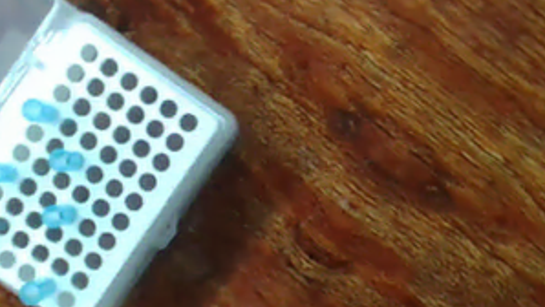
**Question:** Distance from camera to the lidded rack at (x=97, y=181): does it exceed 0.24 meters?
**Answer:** Yes.

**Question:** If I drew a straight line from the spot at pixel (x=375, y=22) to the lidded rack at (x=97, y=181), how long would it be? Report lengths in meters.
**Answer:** Roughly 0.159 meters.

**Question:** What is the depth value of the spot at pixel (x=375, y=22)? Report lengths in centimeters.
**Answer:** It's roughly 41.7 centimeters from the lens.

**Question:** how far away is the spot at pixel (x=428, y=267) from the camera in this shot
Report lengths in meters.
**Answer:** 0.414 meters.

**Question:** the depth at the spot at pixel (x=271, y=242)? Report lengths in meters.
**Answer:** Roughly 0.418 meters from the viewpoint.

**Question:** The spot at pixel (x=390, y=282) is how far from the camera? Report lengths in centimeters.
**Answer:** It's roughly 41.5 centimeters from the lens.

